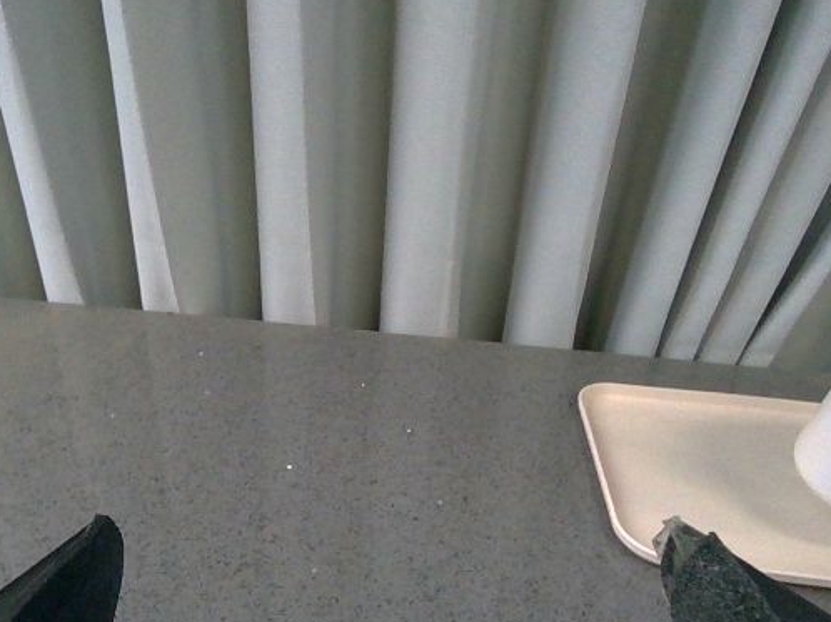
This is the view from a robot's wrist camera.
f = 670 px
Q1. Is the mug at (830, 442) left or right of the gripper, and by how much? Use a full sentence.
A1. In the left-right direction, the mug at (830, 442) is displaced from the claw by 289 millimeters right.

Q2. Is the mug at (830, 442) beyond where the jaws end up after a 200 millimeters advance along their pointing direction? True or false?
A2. True.

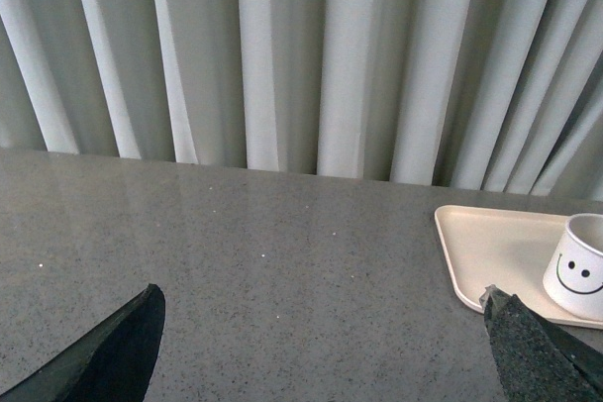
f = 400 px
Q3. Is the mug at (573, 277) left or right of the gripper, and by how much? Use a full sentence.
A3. In the left-right direction, the mug at (573, 277) is displaced from the claw by 295 millimeters right.

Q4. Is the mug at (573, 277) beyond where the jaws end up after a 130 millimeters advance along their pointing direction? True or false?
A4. True.

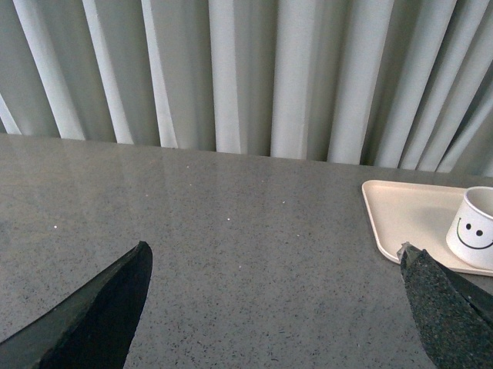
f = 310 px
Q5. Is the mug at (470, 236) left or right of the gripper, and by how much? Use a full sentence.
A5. In the left-right direction, the mug at (470, 236) is displaced from the claw by 295 millimeters right.

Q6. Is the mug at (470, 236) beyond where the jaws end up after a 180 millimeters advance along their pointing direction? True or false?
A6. True.

